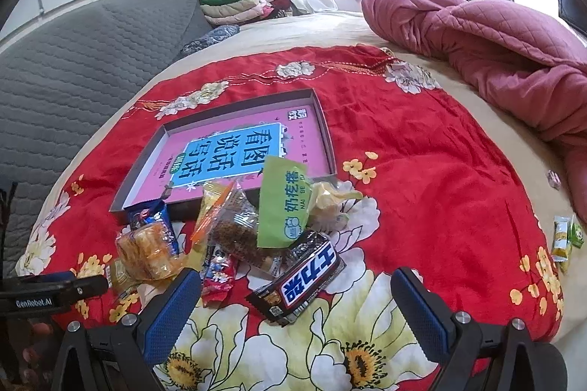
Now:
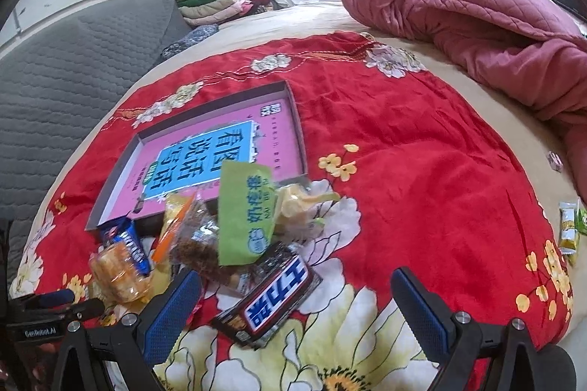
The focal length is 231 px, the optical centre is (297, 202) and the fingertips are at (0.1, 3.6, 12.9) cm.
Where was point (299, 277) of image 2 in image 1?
[329, 260]
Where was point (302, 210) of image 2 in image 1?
[334, 203]
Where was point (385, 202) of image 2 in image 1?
[401, 204]
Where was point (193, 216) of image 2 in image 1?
[234, 202]
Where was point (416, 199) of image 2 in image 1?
[427, 203]
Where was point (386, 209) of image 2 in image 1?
[402, 210]
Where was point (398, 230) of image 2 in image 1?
[411, 228]
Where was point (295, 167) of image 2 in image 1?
[322, 168]
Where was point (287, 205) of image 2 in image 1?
[322, 198]
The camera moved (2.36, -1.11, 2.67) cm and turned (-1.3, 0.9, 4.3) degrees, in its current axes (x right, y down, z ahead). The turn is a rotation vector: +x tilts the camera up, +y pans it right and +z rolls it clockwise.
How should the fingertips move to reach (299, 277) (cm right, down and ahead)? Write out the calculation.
In image 1: (329, 260)
Lens distortion: small
Corrected for the turn = (329, 260) rotated by (1.3, -0.9, -4.3) degrees = (329, 252)
Shift in x = 329 - 299 = 30 px
Pixels from centre = 329 - 297 = 32 px
Depth = (focal length × move right - pixels from centre × move ahead) / shift = (231 × 2.36 - 32 × 2.67) / 30 = (545.16 - 85.44) / 30 = 459.72 / 30 = 15.3 cm
Right of the camera = (x - centre x) × depth / focal length = (299 - 297) × 15.3 / 231 = 0.1 cm
Down from the camera = (y - centre y) × depth / focal length = (277 - 202) × 15.3 / 231 = 5.0 cm
Offset = (right, down, depth) - fingertips = (0.1, 5.0, 15.3) - (0.1, 3.6, 12.9) = (0.0, 1.4, 2.4) cm
Between the fingers? no
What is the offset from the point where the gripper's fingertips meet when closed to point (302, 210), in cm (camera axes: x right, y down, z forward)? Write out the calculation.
In image 1: (334, 203)
Lens distortion: small
Corrected for the turn = (334, 203) rotated by (1.3, -0.9, -4.3) degrees = (330, 195)
Shift in x = 330 - 302 = 28 px
Pixels from centre = 330 - 297 = 33 px
Depth = (focal length × move right - pixels from centre × move ahead) / shift = (231 × 2.36 - 33 × 2.67) / 28 = (545.16 - 88.11) / 28 = 457.05 / 28 = 16.3 cm
Right of the camera = (x - centre x) × depth / focal length = (302 - 297) × 16.3 / 231 = 0.4 cm
Down from the camera = (y - centre y) × depth / focal length = (210 - 202) × 16.3 / 231 = 0.6 cm
Offset = (right, down, depth) - fingertips = (0.4, 0.6, 16.3) - (0.1, 3.6, 12.9) = (0.3, -3.0, 3.4) cm
Between the fingers? no
